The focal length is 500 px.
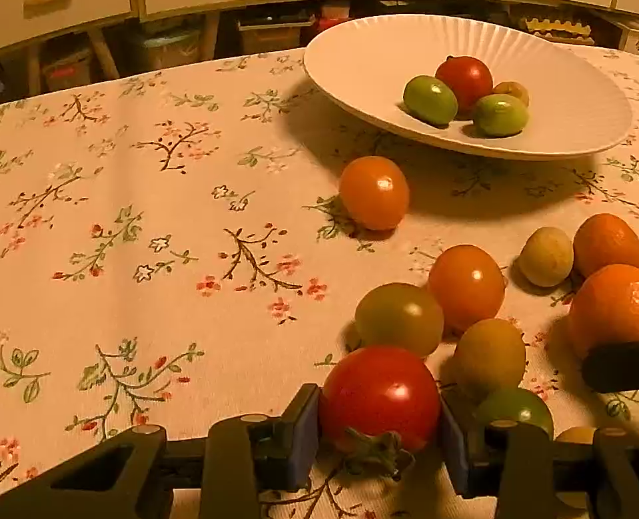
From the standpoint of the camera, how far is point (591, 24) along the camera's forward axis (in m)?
1.364

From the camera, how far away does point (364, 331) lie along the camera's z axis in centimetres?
17.3

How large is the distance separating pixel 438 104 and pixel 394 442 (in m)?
0.219

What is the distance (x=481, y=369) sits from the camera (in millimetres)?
156

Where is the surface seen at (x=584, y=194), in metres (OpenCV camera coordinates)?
(0.148, -0.039, 0.249)

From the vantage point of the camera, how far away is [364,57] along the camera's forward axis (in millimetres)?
322

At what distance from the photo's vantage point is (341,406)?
0.435ft

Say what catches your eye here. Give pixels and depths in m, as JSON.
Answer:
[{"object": "cream tablecloth", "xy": [94, 229], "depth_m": 0.231}, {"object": "glossy red tomato", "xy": [380, 396], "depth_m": 0.130}]

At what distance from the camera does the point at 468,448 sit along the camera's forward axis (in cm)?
10.0

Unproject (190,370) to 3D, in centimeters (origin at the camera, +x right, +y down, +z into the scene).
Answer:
(-4.8, 4.0, 17.5)

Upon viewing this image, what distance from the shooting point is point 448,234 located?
23.1cm

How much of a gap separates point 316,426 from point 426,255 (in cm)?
11.2

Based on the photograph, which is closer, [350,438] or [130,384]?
[350,438]

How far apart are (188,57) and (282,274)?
109.8 cm

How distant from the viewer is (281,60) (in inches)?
14.62

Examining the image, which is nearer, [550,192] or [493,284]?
[493,284]

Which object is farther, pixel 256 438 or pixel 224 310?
pixel 224 310

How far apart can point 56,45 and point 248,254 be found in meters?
1.115
